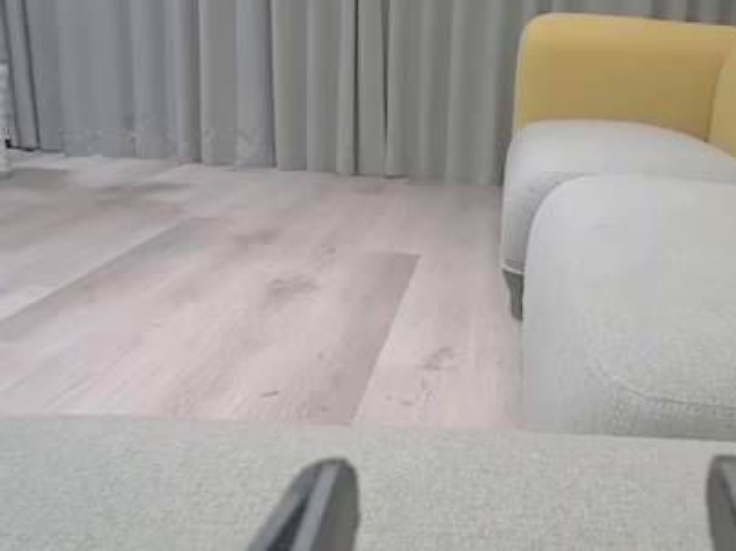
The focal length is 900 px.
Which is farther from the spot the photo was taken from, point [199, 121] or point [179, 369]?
Point [199, 121].
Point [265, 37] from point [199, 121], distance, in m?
~0.43 m.
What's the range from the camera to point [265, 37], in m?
~3.75 m.
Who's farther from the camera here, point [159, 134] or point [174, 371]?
Point [159, 134].
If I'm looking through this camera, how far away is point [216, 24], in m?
~3.76 m.
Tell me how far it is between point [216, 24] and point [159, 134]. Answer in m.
~0.49 m.
